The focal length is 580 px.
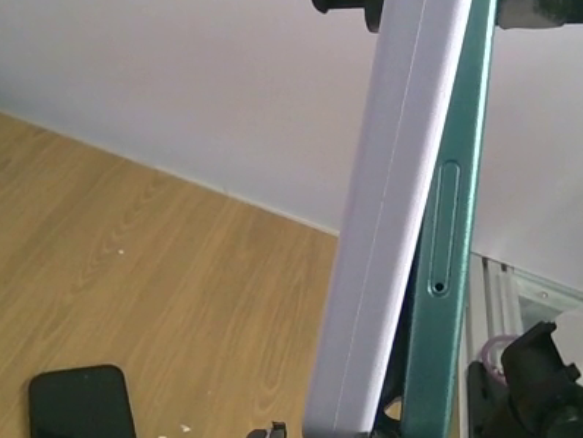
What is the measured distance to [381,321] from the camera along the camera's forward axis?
0.286 ft

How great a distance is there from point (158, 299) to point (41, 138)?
11.49 inches

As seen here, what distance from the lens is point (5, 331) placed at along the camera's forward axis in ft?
1.664

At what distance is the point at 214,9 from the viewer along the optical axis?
0.679 m

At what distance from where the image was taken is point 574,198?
0.722 metres

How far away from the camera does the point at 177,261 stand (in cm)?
63.4

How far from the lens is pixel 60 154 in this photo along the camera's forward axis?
0.719 meters

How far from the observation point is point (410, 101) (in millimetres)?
84

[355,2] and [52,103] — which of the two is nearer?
[355,2]

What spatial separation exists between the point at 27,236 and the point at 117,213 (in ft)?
0.336

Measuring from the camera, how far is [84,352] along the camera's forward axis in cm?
51.4

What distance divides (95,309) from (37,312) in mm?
51

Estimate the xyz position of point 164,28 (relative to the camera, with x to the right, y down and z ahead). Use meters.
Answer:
(-0.150, -0.225, 0.704)

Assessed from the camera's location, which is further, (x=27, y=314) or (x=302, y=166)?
(x=302, y=166)

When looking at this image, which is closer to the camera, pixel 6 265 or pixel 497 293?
pixel 6 265

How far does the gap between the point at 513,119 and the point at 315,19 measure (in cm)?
26.0

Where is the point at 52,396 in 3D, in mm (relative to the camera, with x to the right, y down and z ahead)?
(-194, 144, 463)

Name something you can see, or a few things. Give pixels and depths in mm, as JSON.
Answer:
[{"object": "case", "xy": [397, 192], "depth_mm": 85}]
